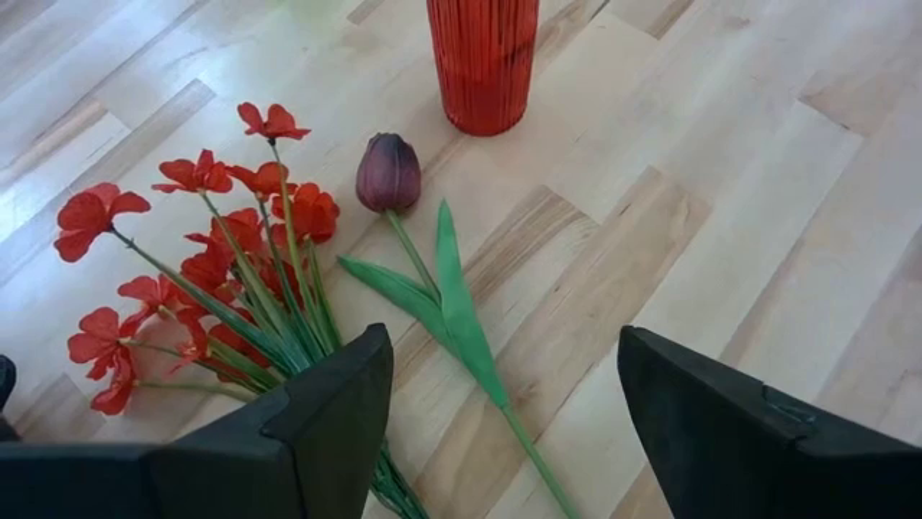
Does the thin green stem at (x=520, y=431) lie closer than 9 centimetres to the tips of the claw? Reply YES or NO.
NO.
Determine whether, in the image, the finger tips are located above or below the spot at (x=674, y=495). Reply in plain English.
The finger tips appear above the spot at (x=674, y=495) in the image.
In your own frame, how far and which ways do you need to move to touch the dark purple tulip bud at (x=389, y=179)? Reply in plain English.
For the tool tip to get to the dark purple tulip bud at (x=389, y=179), move it 5.0 centimetres left, 1.4 centimetres up and 14.7 centimetres forward.
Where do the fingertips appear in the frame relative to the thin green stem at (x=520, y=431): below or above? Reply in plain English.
The fingertips appear above the thin green stem at (x=520, y=431) in the frame.
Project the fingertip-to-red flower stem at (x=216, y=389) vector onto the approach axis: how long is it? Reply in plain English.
Along the tool axis, the red flower stem at (x=216, y=389) sits beyond the tool tip by 10.5 centimetres.
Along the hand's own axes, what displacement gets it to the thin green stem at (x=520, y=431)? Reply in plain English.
Using the gripper's own axes, the move from the fingertips to the thin green stem at (x=520, y=431) is 1.6 centimetres right, 9.8 centimetres down and 8.7 centimetres forward.
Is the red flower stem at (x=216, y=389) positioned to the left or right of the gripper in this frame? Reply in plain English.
To line up with the red flower stem at (x=216, y=389), the gripper must shift left.
